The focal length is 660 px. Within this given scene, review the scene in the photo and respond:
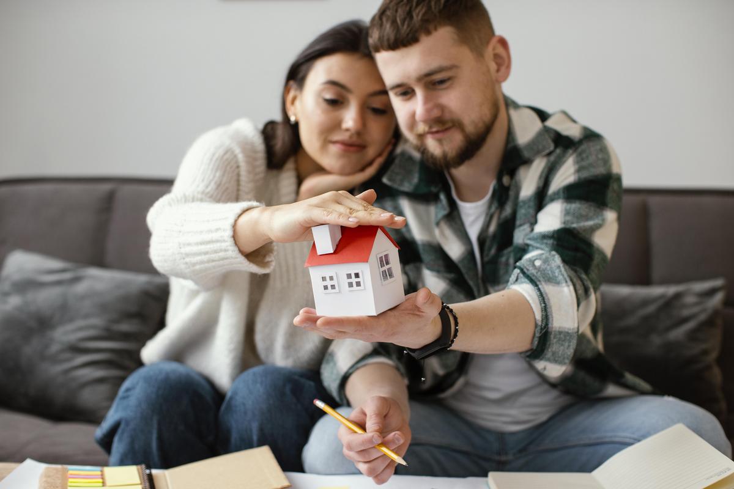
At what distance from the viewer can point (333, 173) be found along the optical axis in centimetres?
131

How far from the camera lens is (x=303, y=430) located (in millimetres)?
1208

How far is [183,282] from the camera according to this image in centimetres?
122

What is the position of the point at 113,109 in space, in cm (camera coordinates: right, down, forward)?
(-83, -44, 215)

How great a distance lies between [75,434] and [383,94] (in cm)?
99

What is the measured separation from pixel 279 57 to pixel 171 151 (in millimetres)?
467

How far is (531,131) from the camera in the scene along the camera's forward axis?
4.13 feet

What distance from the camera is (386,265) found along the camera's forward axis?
861mm

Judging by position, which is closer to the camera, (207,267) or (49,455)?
(207,267)

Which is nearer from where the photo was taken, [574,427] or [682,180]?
[574,427]

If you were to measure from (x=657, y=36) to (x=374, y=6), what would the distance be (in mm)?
802

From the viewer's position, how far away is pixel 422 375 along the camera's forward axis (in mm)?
1272

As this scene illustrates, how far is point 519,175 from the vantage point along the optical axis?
1.25m

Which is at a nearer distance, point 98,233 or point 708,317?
point 708,317

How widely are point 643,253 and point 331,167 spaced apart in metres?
0.86

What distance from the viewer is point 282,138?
4.40ft

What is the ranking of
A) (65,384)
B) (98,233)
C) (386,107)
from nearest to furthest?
(386,107) → (65,384) → (98,233)

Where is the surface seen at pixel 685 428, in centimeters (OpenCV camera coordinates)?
(49, 28, 102)

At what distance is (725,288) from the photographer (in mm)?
1571

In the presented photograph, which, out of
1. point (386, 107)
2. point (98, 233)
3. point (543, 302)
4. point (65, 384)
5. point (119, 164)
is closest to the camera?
point (543, 302)

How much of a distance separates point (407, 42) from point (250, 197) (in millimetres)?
413

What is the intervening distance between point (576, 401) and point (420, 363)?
1.01ft

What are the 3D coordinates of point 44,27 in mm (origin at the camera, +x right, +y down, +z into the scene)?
(-1057, -713, 2160)
